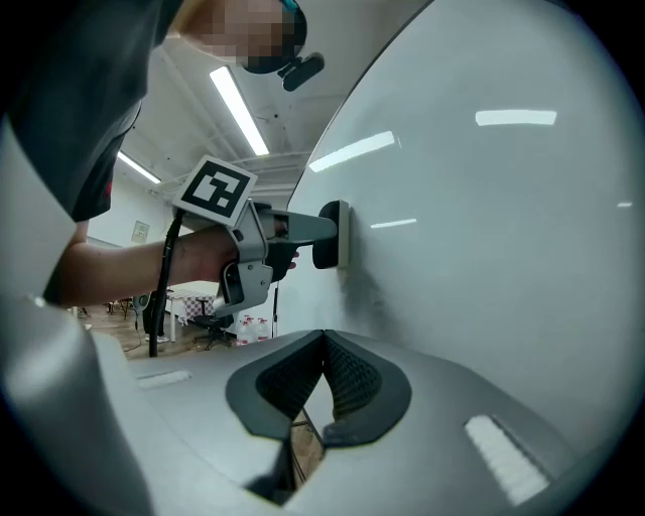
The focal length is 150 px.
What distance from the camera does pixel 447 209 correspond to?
0.10m

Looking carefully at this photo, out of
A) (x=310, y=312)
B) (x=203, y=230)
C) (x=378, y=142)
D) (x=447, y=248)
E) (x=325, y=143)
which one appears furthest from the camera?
(x=325, y=143)

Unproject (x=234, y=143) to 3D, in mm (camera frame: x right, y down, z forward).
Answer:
(-1618, -2020, 2174)

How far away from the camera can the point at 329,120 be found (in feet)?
6.39

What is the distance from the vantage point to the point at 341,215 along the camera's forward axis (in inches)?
8.76

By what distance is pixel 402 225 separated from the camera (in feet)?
0.47

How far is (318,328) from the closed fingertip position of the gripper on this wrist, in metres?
0.21

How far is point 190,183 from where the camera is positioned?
0.11 meters

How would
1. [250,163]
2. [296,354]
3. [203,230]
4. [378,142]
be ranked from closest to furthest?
[296,354] < [203,230] < [378,142] < [250,163]

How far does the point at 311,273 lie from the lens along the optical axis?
0.37 metres

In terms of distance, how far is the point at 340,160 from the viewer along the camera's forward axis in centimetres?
30.7

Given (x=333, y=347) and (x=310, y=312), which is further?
(x=310, y=312)

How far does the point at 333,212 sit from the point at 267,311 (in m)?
2.79

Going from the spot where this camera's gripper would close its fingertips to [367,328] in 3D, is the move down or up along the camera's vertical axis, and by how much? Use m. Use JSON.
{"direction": "down", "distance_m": 0.036}

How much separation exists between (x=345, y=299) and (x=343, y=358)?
14.6 centimetres

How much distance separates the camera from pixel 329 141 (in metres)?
0.40

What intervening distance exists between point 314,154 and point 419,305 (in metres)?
0.61

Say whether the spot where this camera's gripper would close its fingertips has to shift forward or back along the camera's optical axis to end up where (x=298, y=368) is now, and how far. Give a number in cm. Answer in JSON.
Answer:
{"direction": "back", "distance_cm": 3.1}

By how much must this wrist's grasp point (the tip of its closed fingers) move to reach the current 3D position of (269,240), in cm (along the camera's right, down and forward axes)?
(-5.4, -6.9, 6.1)

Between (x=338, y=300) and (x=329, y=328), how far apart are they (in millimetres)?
59

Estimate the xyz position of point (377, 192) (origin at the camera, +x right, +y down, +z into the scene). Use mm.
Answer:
(71, -81, 185)

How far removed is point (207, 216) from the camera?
11.1 cm

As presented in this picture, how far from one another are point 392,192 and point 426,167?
1.89 inches

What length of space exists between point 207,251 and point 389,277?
0.19m

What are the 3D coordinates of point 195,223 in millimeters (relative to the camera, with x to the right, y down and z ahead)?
(-134, -33, 130)

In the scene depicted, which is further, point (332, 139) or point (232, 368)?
point (332, 139)

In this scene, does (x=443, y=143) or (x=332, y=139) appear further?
(x=332, y=139)
